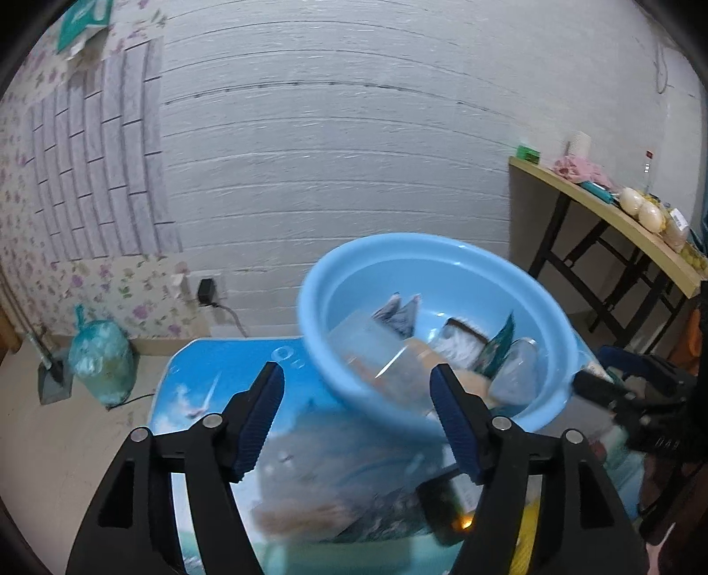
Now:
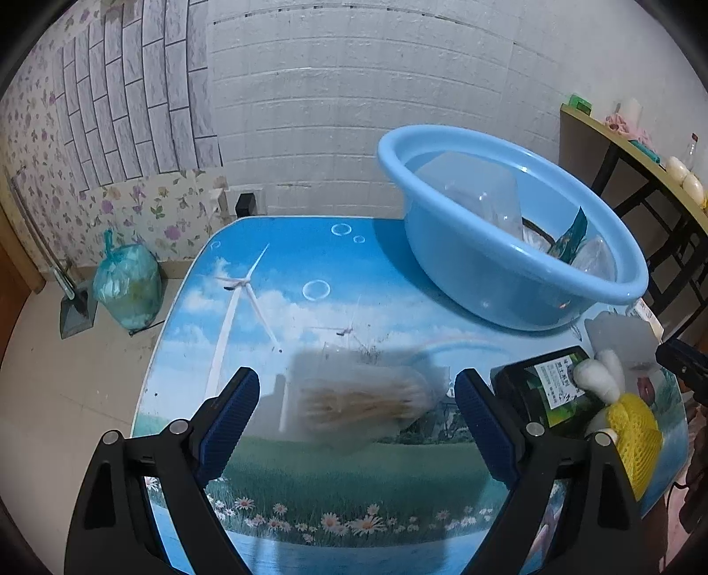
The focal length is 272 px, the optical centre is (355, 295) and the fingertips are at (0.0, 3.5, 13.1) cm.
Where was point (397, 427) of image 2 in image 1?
[332, 532]
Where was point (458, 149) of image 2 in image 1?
[389, 258]
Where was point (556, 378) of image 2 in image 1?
[472, 486]
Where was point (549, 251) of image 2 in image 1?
[479, 357]
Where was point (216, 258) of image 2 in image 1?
[177, 384]
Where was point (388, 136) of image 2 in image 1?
[310, 278]
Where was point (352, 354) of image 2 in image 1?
[293, 477]
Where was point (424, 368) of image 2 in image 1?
[350, 487]
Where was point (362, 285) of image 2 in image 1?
[302, 412]
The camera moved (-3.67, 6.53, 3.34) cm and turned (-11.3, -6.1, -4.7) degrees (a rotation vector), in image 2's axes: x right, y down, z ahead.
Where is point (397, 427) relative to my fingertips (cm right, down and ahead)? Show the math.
Match in image 1: (332, 532)
Lens distortion: too large to triangulate
Estimated depth ≈ 14.1 cm
Right of the camera ≈ 2.4 cm
Down from the camera ≈ 7.5 cm
Offset = (right, down, depth) − fingertips = (2.4, 7.5, 14.1) − (0.0, 3.5, 13.1) = (2.4, 4.0, 1.0) cm
If I closed now, would that point be between the fingertips? no
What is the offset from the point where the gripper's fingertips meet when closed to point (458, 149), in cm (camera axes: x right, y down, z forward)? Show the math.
Match in image 1: (389, 258)
Lens distortion: too large to triangulate
Estimated depth ≈ 25.5 cm
Right of the camera ≈ 11.5 cm
Down from the camera ≈ -16.3 cm
Offset = (right, down, depth) − fingertips = (11.5, -16.3, 25.5) − (0.0, 3.5, 13.1) = (11.5, -19.8, 12.4) cm
If I closed now, would that point be between the fingertips? no
